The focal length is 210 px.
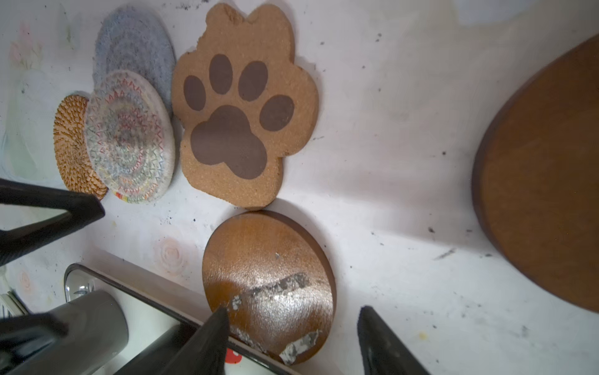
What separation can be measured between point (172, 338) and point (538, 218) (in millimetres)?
265

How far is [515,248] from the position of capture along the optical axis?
0.093 metres

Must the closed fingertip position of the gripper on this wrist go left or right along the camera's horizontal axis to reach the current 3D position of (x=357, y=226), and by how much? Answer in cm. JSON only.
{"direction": "right", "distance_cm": 4.0}

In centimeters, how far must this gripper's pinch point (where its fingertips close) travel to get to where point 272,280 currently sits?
5.7

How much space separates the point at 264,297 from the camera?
155 mm

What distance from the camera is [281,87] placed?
129 millimetres

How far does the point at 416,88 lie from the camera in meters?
0.107

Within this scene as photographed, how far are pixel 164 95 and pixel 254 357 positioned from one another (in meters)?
0.205

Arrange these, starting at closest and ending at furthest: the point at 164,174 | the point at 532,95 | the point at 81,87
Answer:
the point at 532,95
the point at 164,174
the point at 81,87

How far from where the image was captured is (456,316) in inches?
4.57

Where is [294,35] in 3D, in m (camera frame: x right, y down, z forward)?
(0.001, -0.093, 0.128)

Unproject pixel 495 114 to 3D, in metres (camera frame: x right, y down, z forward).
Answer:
(0.093, -0.036, 0.097)

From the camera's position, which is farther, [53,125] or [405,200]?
[53,125]

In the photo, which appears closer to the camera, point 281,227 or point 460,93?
point 460,93

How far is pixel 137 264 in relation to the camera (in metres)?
0.226

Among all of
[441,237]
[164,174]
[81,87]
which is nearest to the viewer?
[441,237]

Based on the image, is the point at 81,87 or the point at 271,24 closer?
the point at 271,24

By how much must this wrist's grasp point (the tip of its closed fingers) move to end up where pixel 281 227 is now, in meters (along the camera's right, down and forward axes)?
(-0.007, -0.032, 0.045)

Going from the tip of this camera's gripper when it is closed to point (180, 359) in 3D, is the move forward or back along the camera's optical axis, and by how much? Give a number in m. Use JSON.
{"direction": "back", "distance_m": 0.030}

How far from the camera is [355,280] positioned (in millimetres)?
137

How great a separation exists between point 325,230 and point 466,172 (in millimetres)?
80

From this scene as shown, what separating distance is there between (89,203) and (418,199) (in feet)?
0.603

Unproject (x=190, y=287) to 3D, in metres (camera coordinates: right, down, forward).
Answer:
(-0.098, 0.079, 0.199)

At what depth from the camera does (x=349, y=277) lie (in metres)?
0.138

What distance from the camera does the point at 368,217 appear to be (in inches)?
4.94

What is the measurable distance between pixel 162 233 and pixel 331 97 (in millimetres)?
191

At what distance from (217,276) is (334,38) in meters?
0.175
